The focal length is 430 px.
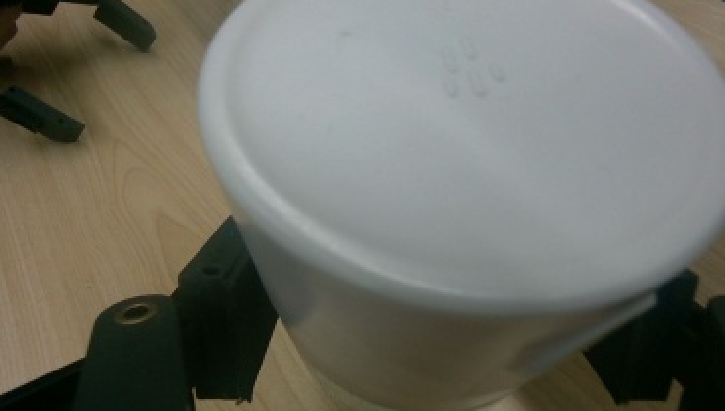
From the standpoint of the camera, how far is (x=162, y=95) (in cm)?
28.1

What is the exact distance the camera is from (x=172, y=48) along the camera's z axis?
1.028ft

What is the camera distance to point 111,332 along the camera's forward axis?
0.211 feet

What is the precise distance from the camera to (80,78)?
296mm

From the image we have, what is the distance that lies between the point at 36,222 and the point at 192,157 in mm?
82

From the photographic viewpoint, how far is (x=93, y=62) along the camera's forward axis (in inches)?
12.10

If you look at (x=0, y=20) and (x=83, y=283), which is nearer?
(x=83, y=283)

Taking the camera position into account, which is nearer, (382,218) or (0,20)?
(382,218)

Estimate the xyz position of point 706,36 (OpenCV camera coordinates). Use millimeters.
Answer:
(287, -141, 342)

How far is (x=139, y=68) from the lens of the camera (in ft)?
0.987

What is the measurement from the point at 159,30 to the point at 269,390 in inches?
11.20

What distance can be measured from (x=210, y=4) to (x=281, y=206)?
35.6 centimetres

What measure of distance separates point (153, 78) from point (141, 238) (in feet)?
0.434

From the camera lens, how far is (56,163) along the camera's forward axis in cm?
25.0

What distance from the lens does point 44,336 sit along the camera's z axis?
18.9 centimetres

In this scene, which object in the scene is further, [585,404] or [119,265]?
[119,265]

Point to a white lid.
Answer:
[475, 127]

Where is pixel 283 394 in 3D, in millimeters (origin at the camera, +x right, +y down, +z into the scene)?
(-31, 74, 171)
